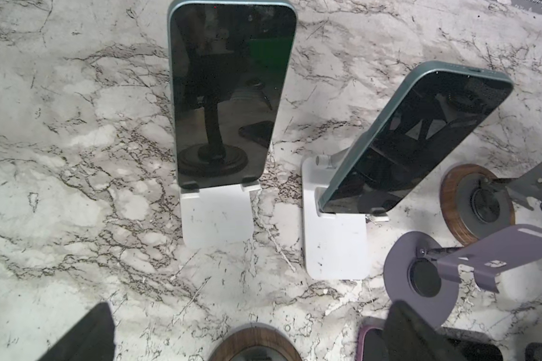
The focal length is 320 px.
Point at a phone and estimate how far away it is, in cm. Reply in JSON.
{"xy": [231, 92], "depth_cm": 19.8}
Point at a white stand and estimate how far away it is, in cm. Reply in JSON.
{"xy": [216, 215], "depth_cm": 29.5}
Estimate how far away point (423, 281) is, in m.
0.319
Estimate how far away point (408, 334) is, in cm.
8.0
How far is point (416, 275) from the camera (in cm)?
31.9
